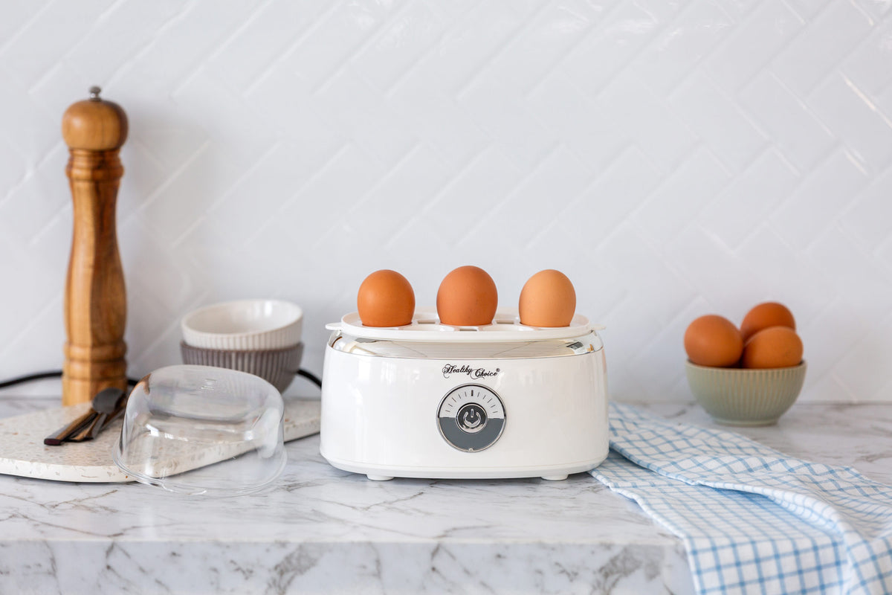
**Question:** Along whichever side is longest, how long is the white ceramic bowl at pixel (244,325) in cm? No need to be exact.
**Answer:** 11 centimeters

**Question:** the depth at the ceramic ramekin at pixel (250,361) in cm? No need to be exact.
**Answer:** 97 centimeters

**Question:** Quick check: width of the clear plastic lid at pixel (204,432) in cm? No need to be exact.
**Answer:** 11 centimeters

**Question:** Which is the longer object end to end, the white egg cooker at pixel (464,399) or the wooden pepper grinder at pixel (94,253)?
**Answer:** the wooden pepper grinder

